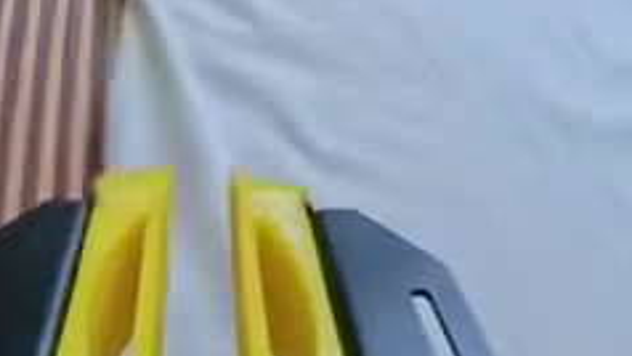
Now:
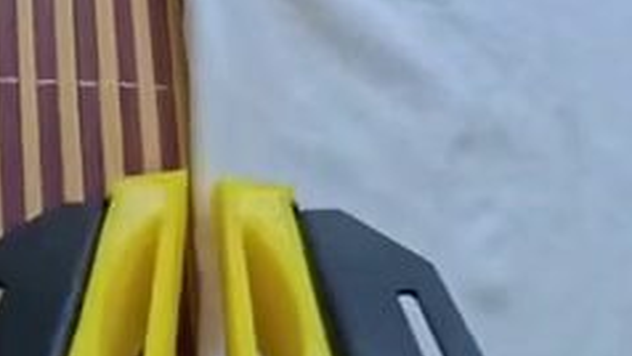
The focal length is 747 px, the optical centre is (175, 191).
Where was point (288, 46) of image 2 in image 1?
[202, 293]
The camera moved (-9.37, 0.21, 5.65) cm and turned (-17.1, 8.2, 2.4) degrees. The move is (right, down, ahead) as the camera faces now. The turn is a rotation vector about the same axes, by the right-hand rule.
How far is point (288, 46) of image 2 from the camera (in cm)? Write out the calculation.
In image 1: (202, 293)
Lens distortion: small
Corrected for the turn = (202, 293) rotated by (17.1, -8.2, -2.4) degrees = (93, 69)
Disparity in x = 93 - 288 = -195 px
Pixels from centre = 93 - 175 = -82 px
Depth = (focal length × move right - pixels from centre × move ahead) / disparity = (747 × (-9.37) - (-82) × 5.65) / (-195) = (-6999.39 - (-463.3)) / (-195) = -6536.09 / (-195) = 33.5 cm
